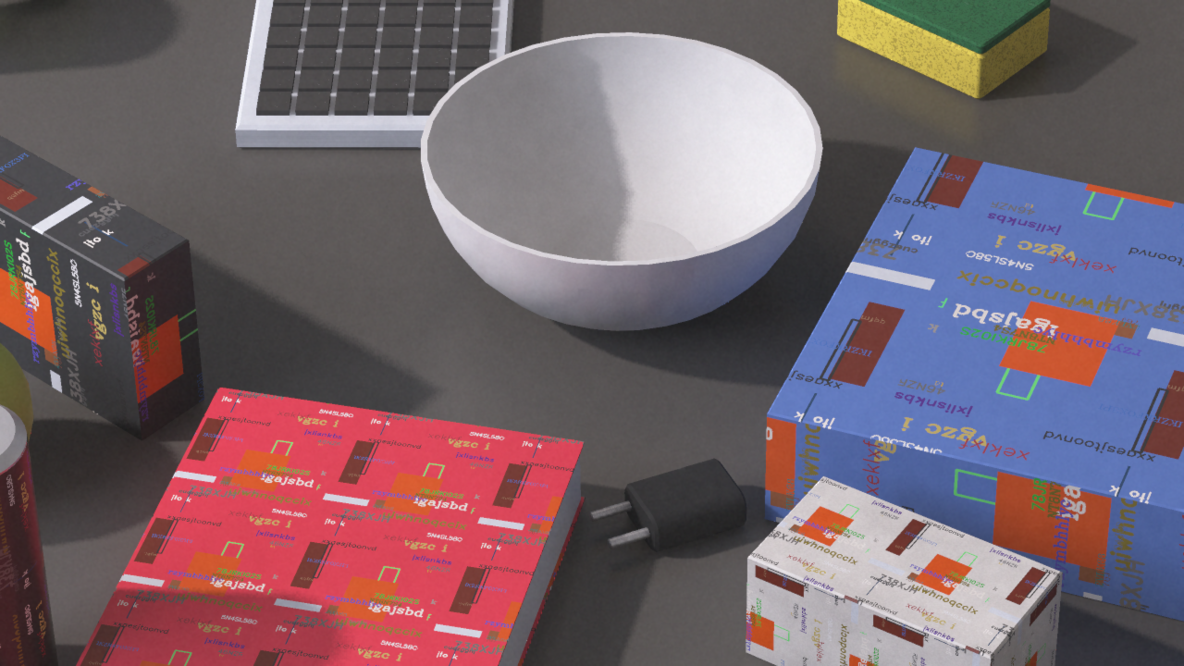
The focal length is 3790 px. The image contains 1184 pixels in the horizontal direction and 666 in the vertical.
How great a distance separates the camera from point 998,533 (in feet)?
5.172

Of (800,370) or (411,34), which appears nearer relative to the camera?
(800,370)

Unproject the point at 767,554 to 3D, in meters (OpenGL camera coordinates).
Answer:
(0.070, -0.089, -1.524)

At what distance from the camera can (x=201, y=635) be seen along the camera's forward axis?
152.2cm

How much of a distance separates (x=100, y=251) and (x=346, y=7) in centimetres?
32.5

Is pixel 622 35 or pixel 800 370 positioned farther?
pixel 622 35

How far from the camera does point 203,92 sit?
188.1 centimetres

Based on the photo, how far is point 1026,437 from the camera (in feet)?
5.152

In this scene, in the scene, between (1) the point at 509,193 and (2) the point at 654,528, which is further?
(1) the point at 509,193

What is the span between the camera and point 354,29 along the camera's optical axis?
189.3 cm

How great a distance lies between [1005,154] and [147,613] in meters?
0.523

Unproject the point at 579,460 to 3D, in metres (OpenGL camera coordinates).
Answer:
(-0.005, -0.054, -1.618)

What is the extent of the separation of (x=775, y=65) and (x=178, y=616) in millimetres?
510

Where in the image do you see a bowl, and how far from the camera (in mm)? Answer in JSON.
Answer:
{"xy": [621, 176], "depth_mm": 1797}

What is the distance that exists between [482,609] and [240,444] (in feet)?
0.490

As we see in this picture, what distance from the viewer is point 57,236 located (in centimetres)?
163.7

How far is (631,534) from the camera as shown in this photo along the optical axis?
159.8cm

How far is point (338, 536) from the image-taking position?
1568mm
